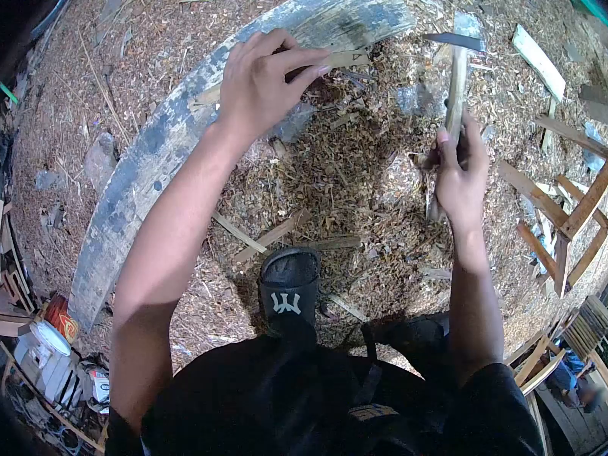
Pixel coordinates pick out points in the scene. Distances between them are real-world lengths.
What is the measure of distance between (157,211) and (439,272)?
1.708 feet

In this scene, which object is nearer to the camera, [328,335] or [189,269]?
[189,269]

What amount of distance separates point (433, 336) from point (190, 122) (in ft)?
2.068

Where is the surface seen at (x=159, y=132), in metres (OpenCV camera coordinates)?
(-0.204, -0.132, 0.261)

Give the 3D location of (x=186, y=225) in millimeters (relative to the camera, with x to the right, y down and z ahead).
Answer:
(-119, -3, 216)

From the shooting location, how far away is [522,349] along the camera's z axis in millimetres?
737

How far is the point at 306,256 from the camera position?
16.05 inches

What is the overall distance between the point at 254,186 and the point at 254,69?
0.698 feet

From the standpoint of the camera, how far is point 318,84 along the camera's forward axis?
302mm

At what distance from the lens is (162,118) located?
253 mm

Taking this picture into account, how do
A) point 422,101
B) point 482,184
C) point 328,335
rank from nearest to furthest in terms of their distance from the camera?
point 482,184
point 422,101
point 328,335

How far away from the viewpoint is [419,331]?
46.8 centimetres

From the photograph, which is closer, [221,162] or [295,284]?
[221,162]

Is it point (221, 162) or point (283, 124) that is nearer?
point (221, 162)

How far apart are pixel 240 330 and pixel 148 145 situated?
0.463m

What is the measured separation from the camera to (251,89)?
0.197m

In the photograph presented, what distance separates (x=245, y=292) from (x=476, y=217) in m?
0.445

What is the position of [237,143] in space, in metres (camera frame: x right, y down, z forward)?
(-0.071, -0.088, 0.227)

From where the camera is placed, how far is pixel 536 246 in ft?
1.144

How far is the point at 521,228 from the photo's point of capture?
1.345ft

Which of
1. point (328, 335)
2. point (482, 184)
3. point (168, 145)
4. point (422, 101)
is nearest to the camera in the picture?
point (482, 184)

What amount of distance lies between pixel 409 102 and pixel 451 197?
0.637ft

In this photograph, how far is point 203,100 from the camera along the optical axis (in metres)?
0.243
